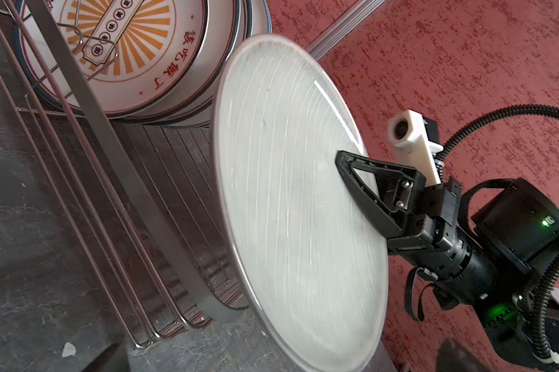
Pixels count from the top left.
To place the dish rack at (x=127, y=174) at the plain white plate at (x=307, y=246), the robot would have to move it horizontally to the right in the image.
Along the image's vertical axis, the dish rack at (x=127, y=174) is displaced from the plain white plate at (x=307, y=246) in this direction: up.
